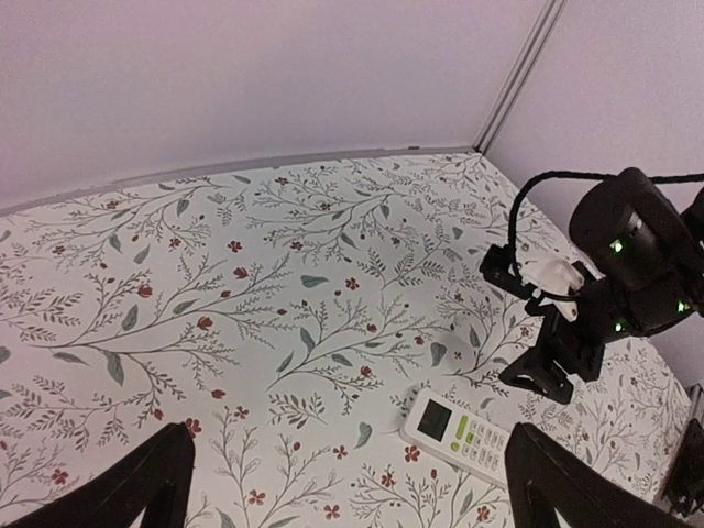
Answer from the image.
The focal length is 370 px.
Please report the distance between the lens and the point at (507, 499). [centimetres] Around 29.8 cm
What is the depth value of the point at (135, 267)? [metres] Around 0.361 m
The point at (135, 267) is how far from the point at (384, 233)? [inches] Around 12.5 in
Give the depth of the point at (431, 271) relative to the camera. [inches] Around 19.1 in
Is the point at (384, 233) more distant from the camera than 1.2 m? No
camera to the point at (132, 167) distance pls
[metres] Around 0.447 m
